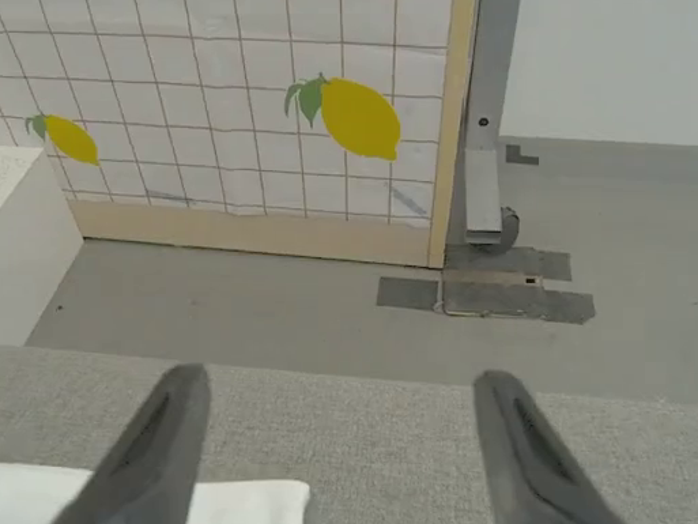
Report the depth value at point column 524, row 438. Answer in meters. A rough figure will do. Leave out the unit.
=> 0.09
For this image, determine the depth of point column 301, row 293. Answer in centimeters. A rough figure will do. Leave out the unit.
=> 82
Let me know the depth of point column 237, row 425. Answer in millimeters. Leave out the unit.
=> 267
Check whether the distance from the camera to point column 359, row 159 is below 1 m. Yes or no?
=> yes
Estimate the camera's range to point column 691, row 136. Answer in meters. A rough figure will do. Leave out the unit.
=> 0.86
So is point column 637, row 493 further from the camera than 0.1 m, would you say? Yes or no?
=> yes
